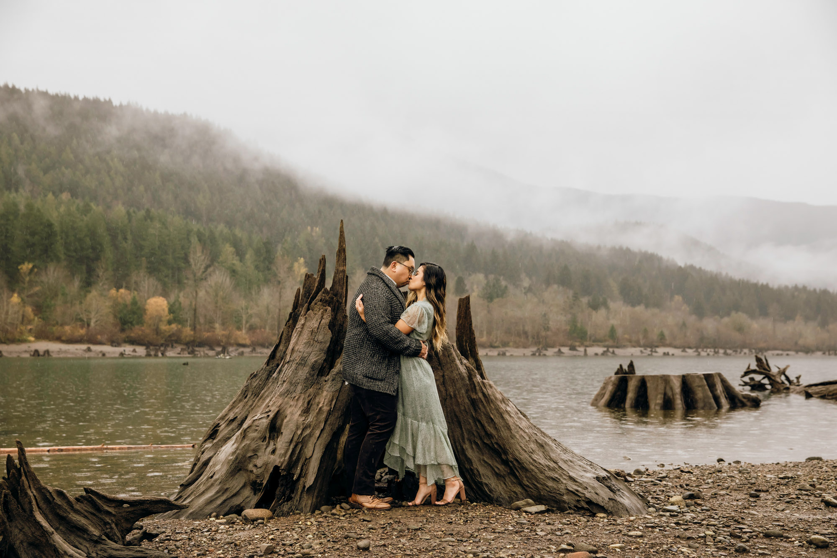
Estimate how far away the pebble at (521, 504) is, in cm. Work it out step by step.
Opposite edges: (509, 508), (533, 501)
Real size ≈ 31.3 cm
Size in the image = sqrt((533 - 509)^2 + (508 - 501)^2) = 25 px
Focal length ≈ 580 px
Depth = focal length * real size / size in the image = 580 * 31.3 / 25 = 726.2 cm
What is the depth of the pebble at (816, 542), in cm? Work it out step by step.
Opposite edges: (809, 538), (828, 546)
Real size ≈ 21.9 cm
Size in the image = sqrt((828 - 809)^2 + (546 - 538)^2) = 21 px
Depth = focal length * real size / size in the image = 580 * 21.9 / 21 = 604.9 cm
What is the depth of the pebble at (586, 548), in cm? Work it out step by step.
Opposite edges: (574, 546), (597, 549)
Real size ≈ 23.8 cm
Size in the image = sqrt((597 - 574)^2 + (549 - 546)^2) = 23 px
Depth = focal length * real size / size in the image = 580 * 23.8 / 23 = 600.2 cm
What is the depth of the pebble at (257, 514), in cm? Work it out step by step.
Opposite edges: (241, 515), (272, 513)
Real size ≈ 36.7 cm
Size in the image = sqrt((272 - 241)^2 + (515 - 513)^2) = 31 px
Depth = focal length * real size / size in the image = 580 * 36.7 / 31 = 686.6 cm
